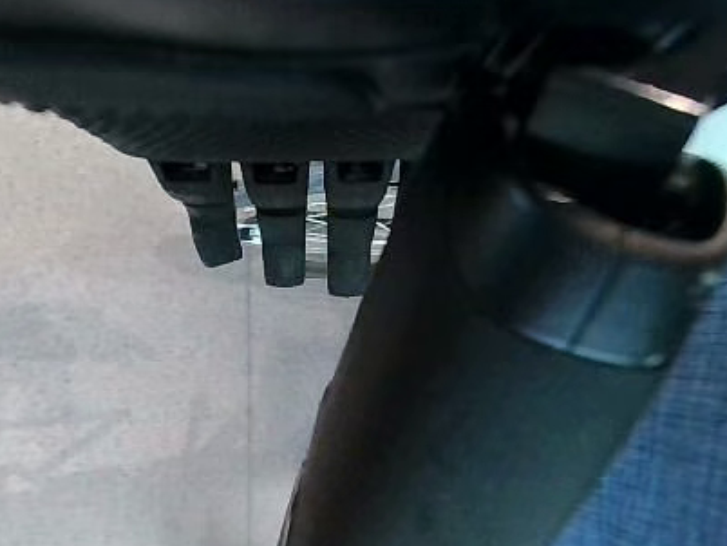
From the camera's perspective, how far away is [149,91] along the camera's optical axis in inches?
2.42

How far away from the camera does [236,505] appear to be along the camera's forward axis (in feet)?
2.150

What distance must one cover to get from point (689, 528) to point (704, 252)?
0.407 m

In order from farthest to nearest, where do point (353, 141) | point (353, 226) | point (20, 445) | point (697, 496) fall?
point (20, 445) → point (697, 496) → point (353, 226) → point (353, 141)

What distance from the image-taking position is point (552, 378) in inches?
2.03

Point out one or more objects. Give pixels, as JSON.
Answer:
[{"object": "blue fabric", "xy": [715, 496]}]

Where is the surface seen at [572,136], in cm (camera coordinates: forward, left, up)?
(5.1, -1.8, 1.2)

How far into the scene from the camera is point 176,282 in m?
0.632

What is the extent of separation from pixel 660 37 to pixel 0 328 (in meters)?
0.622

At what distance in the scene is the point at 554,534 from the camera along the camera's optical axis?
62mm

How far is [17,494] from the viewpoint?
1.715 ft

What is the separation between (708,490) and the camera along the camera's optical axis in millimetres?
357

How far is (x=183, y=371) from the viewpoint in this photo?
2.064 ft

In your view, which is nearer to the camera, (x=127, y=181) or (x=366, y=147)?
(x=366, y=147)

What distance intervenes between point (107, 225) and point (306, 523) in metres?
0.600

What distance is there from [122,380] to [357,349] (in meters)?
0.604

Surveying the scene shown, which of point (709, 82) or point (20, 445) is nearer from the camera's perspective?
point (709, 82)

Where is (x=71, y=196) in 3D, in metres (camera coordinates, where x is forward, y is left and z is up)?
(0.577, 0.308, 0.080)
